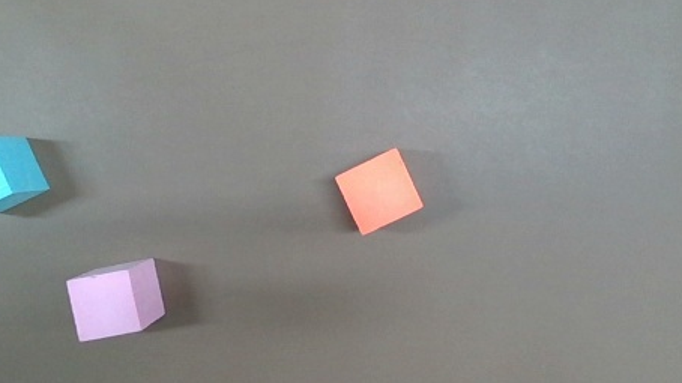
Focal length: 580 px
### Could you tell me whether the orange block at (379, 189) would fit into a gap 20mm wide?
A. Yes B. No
B

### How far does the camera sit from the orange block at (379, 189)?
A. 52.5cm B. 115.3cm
A

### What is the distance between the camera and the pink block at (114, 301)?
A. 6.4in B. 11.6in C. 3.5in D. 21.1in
D

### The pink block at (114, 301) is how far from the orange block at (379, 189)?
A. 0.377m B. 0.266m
B

